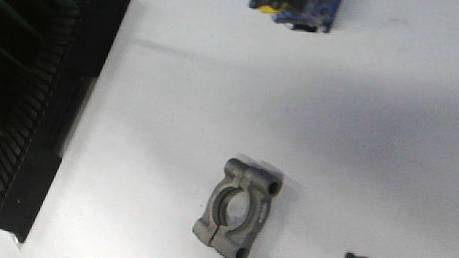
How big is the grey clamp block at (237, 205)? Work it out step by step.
Actual size ~ 5.1 cm
Opposite edges: (216, 249), (257, 167)
Size in the image = sqrt((257 - 216)**2 + (249 - 167)**2) = 92 px
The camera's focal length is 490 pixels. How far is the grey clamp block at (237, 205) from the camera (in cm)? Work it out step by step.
Distance from the camera = focal length * actual size / size in the image = 490 * 5.1 / 92 = 27.2 cm
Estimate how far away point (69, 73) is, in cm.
45.3
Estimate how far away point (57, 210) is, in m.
0.445
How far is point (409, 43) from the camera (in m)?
0.239
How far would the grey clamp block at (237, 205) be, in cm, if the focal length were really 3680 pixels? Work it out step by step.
Distance from the camera = focal length * actual size / size in the image = 3680 * 5.1 / 92 = 204.0 cm
